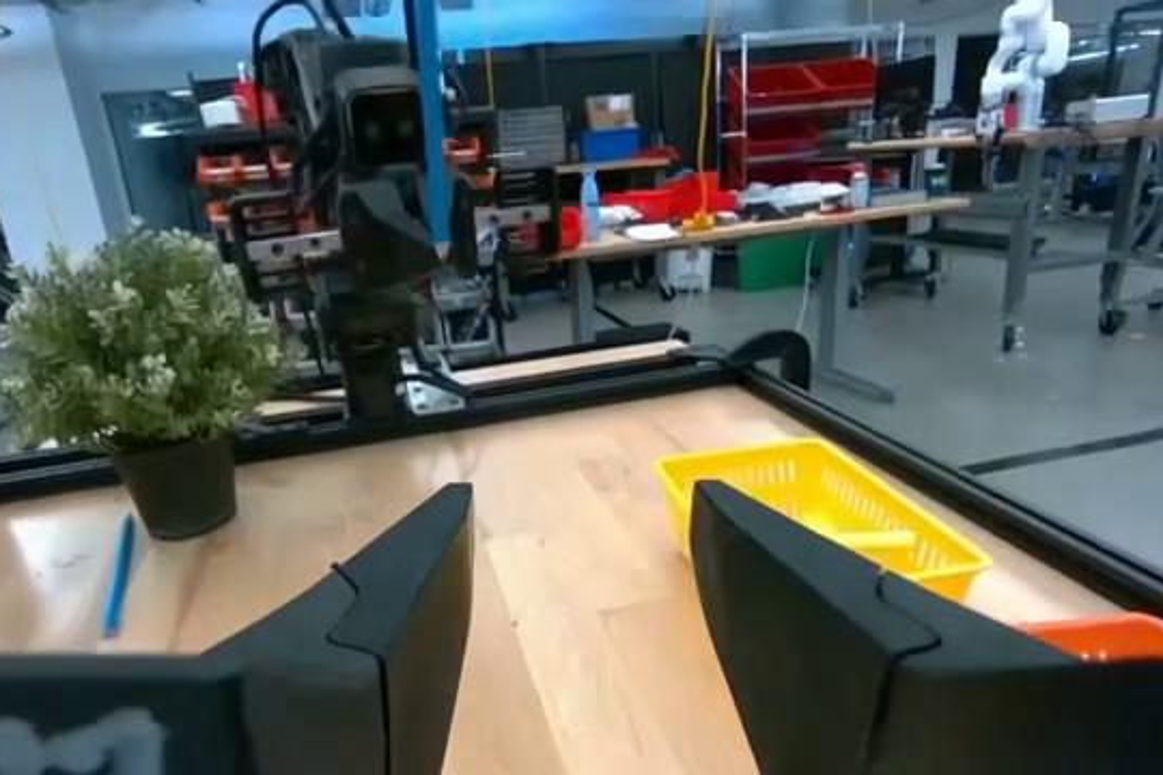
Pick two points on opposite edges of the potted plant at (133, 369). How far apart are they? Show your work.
Physical size ≈ 15.7 cm
Opposite edges: (7, 318), (243, 414)
Apparent size = √((243 − 7)² + (414 − 318)²) = 255 px
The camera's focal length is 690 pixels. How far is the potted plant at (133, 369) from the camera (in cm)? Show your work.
Depth = focal length × physical size ÷ apparent size = 690 × 15.7 ÷ 255 = 42.5 cm
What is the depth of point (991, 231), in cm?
350.0
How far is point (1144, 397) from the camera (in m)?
2.62
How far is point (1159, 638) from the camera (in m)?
0.26
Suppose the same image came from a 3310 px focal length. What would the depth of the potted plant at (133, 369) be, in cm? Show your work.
Depth = focal length × physical size ÷ apparent size = 3310 × 15.7 ÷ 255 = 203.8 cm
